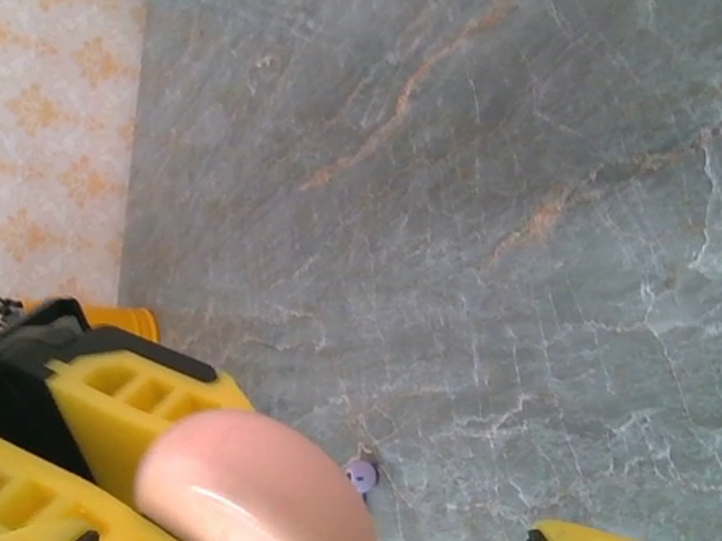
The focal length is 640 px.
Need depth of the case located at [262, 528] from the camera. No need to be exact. 10 cm
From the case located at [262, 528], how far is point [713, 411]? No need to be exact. 16 cm
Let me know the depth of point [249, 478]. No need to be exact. 10 cm
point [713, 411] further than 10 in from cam No
